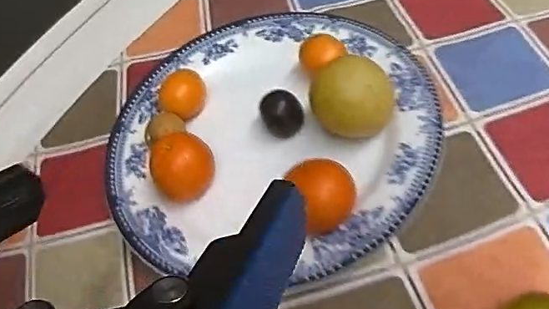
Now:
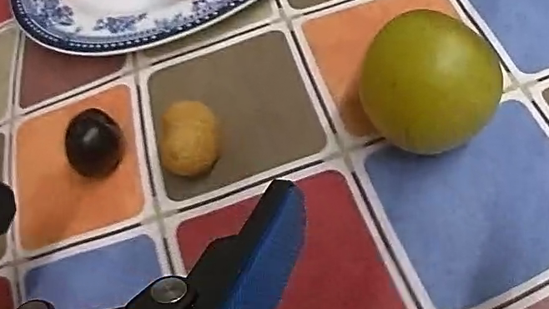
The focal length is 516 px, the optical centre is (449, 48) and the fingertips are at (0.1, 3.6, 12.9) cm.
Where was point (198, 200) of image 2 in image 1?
out of view
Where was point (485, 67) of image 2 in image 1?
out of view
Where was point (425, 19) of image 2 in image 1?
[544, 308]
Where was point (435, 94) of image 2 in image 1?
out of view
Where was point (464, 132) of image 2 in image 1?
out of view
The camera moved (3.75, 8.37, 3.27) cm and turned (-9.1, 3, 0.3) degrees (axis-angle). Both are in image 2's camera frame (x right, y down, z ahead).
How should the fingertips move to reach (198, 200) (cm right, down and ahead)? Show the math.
In image 1: out of view, so can't triangulate
Depth by eye ≈ 16.9 cm
Right of the camera ≈ -9.3 cm
Down from the camera ≈ 5.6 cm
Offset = (right, down, depth) − fingertips = (-9.3, 5.6, 16.9) − (0.1, 3.6, 12.9) = (-9.4, 2.0, 4.0) cm
Would the fingertips close on that exact spot? no
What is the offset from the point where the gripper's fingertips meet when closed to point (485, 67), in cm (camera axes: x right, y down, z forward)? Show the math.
In image 1: out of view, so can't triangulate
Depth by eye ≈ 16.6 cm
Right of the camera = (x − centre x) × depth ÷ focal length = (485 − 449) × 16.6 ÷ 516 = 1.2 cm
Down from the camera = (y − centre y) × depth ÷ focal length = (67 − 48) × 16.6 ÷ 516 = 0.6 cm
Offset = (right, down, depth) − fingertips = (1.2, 0.6, 16.6) − (0.1, 3.6, 12.9) = (1.1, -3.0, 3.7) cm
Would the fingertips close on that exact spot? no
